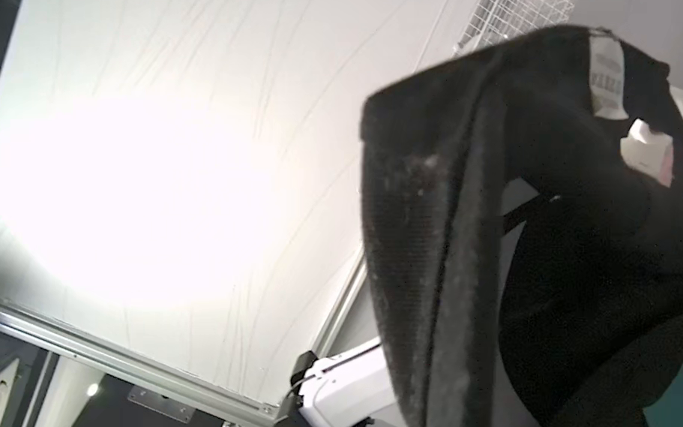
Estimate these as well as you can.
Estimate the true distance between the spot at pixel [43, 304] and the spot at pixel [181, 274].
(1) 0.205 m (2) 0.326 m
1
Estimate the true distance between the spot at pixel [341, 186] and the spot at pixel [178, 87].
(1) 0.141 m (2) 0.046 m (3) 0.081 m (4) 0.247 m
4
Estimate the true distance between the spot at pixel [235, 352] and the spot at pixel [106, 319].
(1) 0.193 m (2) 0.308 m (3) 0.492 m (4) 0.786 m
1
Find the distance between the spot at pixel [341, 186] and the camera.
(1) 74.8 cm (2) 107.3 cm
1
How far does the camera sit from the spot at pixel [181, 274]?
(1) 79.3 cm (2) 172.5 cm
1
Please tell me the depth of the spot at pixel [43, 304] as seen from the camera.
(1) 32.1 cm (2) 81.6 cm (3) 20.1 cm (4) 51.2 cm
2
